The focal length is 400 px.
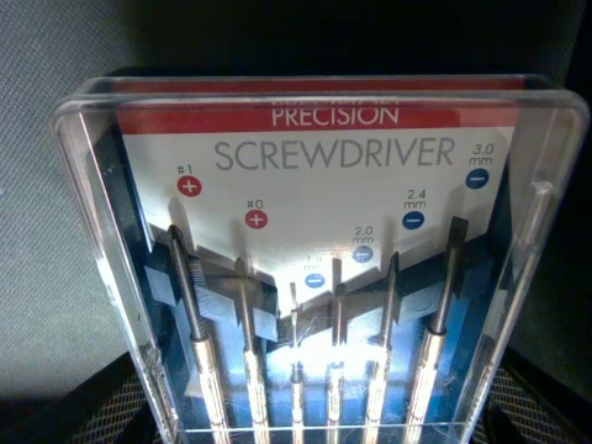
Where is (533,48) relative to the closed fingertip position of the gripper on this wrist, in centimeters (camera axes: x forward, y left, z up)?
(-0.7, -5.0, 7.4)

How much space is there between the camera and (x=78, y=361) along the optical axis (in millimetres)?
128

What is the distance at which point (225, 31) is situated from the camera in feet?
0.284

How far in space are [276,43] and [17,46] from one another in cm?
5.6

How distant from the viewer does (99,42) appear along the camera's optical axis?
8.8 centimetres

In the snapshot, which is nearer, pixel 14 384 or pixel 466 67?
pixel 466 67

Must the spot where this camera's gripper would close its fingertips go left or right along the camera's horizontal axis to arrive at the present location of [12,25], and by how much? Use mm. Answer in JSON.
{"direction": "left", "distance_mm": 64}

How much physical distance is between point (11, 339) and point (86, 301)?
0.095 ft

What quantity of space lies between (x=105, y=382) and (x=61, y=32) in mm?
72

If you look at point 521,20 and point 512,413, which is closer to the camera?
point 512,413

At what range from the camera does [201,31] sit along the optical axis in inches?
3.41

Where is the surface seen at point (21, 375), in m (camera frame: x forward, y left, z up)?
(0.130, 0.087, -0.049)

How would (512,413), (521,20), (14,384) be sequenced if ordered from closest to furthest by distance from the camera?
(512,413) → (521,20) → (14,384)

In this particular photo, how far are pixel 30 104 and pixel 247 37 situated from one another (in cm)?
5.2

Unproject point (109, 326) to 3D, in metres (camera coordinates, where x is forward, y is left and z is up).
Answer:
(0.122, 0.056, -0.031)

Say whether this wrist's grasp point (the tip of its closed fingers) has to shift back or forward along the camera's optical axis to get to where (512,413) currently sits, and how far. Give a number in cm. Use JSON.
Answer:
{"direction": "back", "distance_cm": 3.0}

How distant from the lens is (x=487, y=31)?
0.086 m

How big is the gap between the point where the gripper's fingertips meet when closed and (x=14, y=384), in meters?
0.103

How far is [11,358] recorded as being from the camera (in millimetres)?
127

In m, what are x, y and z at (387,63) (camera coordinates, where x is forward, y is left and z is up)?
(0.089, -0.021, 0.036)

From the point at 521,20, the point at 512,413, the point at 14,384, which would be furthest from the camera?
the point at 14,384

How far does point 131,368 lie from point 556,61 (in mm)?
113

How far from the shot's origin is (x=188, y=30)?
8.7 centimetres

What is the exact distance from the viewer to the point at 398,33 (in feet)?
0.283

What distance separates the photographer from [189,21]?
8.6 centimetres

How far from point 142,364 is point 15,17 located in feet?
0.251
